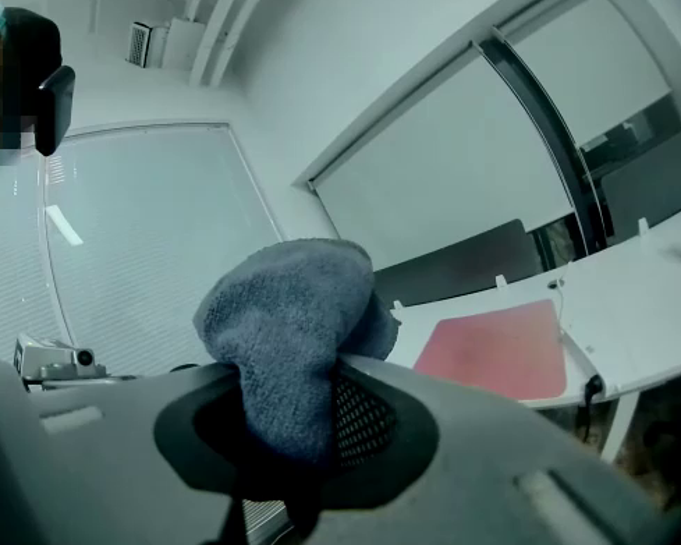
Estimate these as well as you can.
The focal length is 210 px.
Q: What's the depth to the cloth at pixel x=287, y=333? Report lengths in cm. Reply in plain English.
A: The cloth at pixel x=287, y=333 is at a depth of 9 cm.
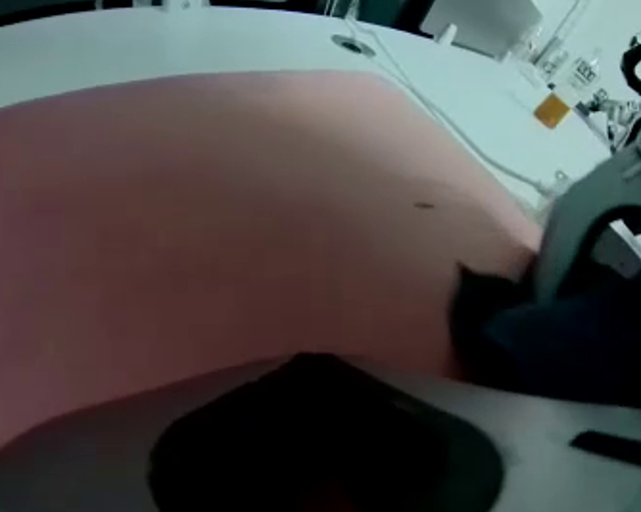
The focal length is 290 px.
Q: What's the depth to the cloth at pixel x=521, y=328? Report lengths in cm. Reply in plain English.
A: The cloth at pixel x=521, y=328 is at a depth of 12 cm.
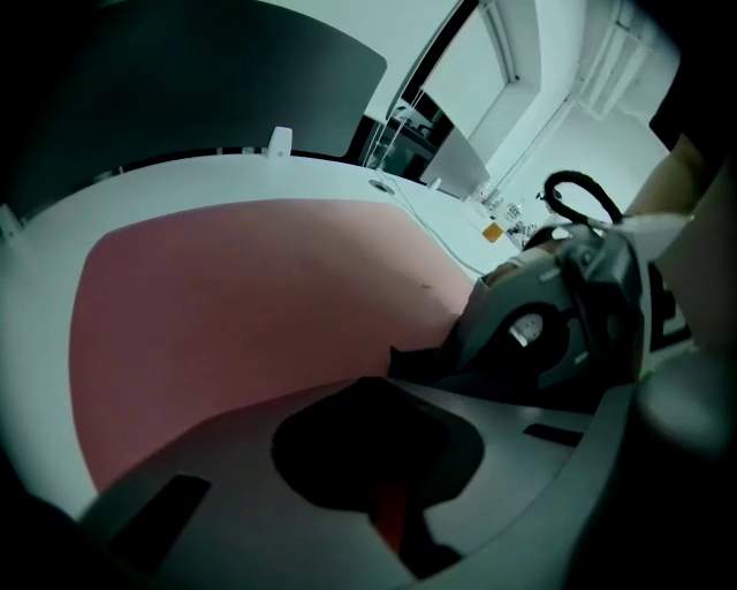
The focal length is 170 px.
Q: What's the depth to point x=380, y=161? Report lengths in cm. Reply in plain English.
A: Point x=380, y=161 is at a depth of 68 cm.
